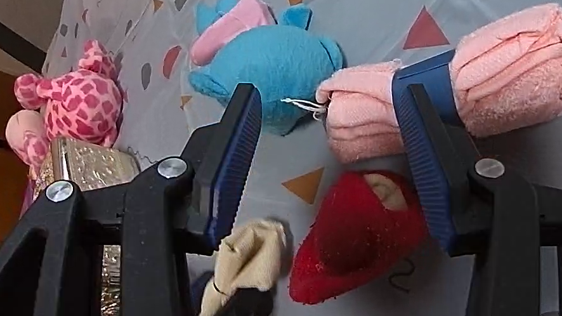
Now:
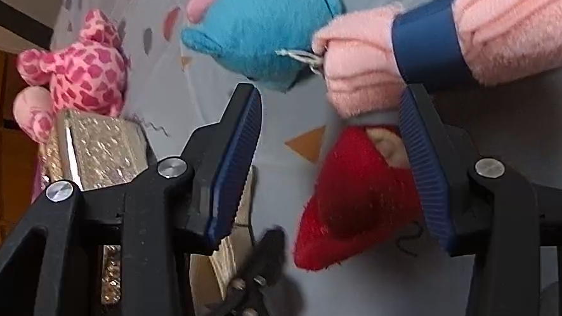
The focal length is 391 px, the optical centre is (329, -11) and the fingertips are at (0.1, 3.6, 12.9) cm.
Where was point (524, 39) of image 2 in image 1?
[514, 97]
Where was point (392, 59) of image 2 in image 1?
[391, 111]
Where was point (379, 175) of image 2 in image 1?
[375, 216]
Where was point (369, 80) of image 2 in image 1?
[369, 129]
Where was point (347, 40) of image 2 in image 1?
[350, 92]
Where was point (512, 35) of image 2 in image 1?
[502, 94]
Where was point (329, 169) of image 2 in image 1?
[326, 209]
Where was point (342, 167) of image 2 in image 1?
[340, 208]
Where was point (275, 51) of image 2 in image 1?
[280, 99]
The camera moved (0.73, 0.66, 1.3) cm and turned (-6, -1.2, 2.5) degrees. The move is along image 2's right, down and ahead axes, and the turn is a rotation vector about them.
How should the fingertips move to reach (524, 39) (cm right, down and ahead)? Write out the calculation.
Same point in image 1: (514, 97)
Lens distortion: too large to triangulate
Estimated depth ~ 11.6 cm
Right of the camera ~ 6.4 cm
Down from the camera ~ 1.7 cm
Offset = (right, down, depth) - fingertips = (6.4, 1.7, 11.6) - (0.1, 3.6, 12.9) = (6.3, -1.9, -1.3) cm
Would the fingertips close on that exact spot? no
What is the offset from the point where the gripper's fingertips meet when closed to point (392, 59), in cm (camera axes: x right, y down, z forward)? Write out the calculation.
Same point in image 1: (391, 111)
Lens distortion: too large to triangulate
Estimated depth ~ 15.0 cm
Right of the camera = (x - centre x) * depth / focal length = (392 - 329) * 15.0 / 391 = 2.4 cm
Down from the camera = (y - centre y) * depth / focal length = (59 - (-11)) * 15.0 / 391 = 2.7 cm
Offset = (right, down, depth) - fingertips = (2.4, 2.7, 15.0) - (0.1, 3.6, 12.9) = (2.3, -0.9, 2.1) cm
Would the fingertips close on that exact spot? no
